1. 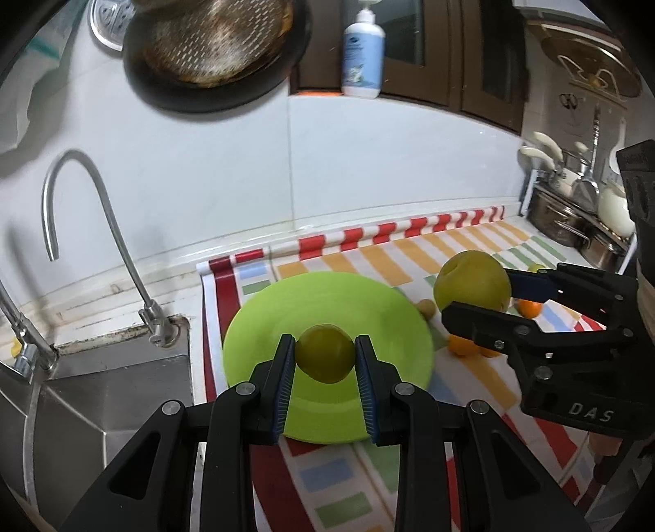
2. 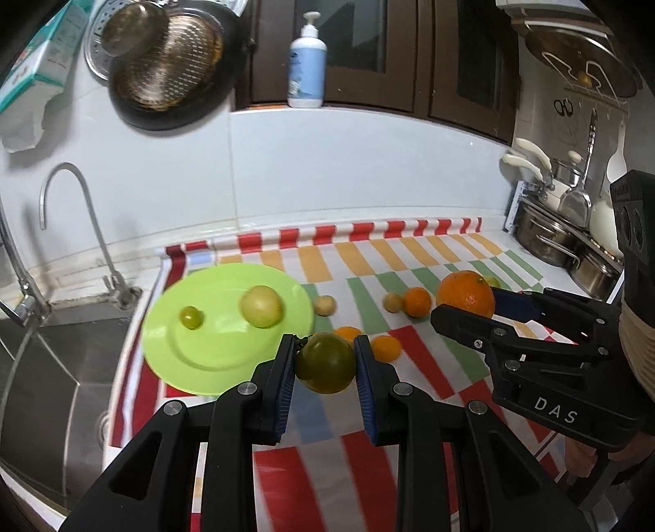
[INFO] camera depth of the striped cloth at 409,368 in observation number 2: 25.9 cm
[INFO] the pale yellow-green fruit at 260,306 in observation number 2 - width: 4.9 cm
